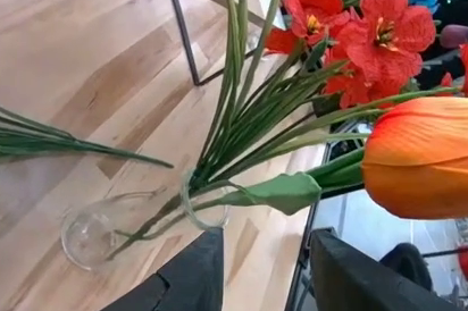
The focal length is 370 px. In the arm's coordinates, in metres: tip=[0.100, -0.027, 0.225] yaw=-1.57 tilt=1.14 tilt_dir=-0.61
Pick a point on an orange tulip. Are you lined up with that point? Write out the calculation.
Orange tulip: at (462, 158)
Spot straight below the gripper: (271, 247)
Gap right in the image ~ -0.006 m (measured parallel to the ground, though from here the point appears right of the landing spot)
Gap up in the image ~ 0.007 m
Image right, in the arm's axes = (cos(yaw), sin(yaw)) = (cos(-1.57), sin(-1.57)) = (0.001, -1.000)
Image up, in the arm's axes = (-sin(yaw), cos(yaw)) = (1.000, 0.001)
Move = gap right * image right + gap up * image up = -0.006 * (0.001, -1.000) + 0.007 * (1.000, 0.001) = (0.007, 0.006) m
Goal = tip + move = (0.100, -0.027) + (0.007, 0.006) = (0.107, -0.021) m
Length of the move = sqrt(0.007**2 + 0.006**2) = 0.009 m
Lined up (within 0.02 m)? 0.009 < 0.02, so yes
